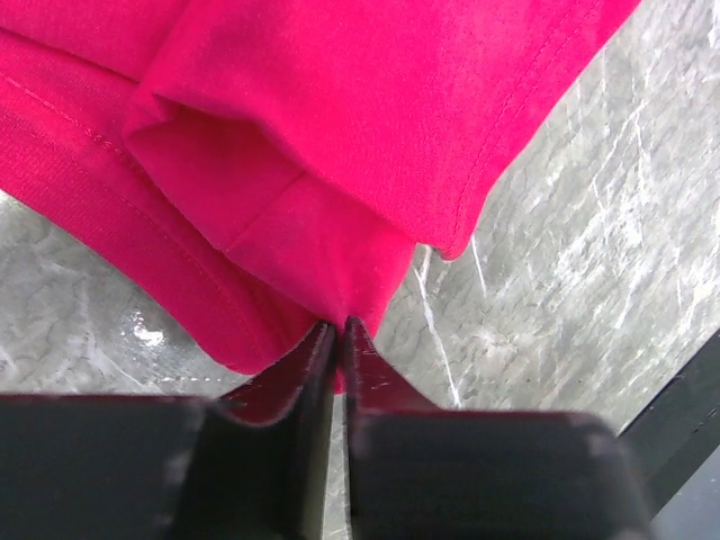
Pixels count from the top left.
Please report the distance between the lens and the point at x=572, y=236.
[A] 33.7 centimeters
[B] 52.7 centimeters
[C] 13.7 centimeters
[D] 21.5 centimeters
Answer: [D] 21.5 centimeters
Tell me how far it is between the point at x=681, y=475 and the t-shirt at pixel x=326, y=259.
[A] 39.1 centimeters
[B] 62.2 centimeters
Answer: [A] 39.1 centimeters
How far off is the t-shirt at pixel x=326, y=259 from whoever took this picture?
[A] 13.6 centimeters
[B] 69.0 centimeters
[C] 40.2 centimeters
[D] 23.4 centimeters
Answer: [A] 13.6 centimeters
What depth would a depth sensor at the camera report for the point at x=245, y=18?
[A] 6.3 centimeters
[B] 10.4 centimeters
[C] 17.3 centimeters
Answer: [B] 10.4 centimeters
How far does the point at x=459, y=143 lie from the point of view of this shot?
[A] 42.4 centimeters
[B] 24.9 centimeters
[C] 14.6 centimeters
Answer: [C] 14.6 centimeters
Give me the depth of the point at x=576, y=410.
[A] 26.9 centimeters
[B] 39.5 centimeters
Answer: [A] 26.9 centimeters
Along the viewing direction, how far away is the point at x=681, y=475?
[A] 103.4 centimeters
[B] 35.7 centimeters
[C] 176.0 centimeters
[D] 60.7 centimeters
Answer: [B] 35.7 centimeters
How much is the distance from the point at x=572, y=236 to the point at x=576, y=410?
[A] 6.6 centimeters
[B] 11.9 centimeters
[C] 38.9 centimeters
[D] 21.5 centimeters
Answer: [B] 11.9 centimeters
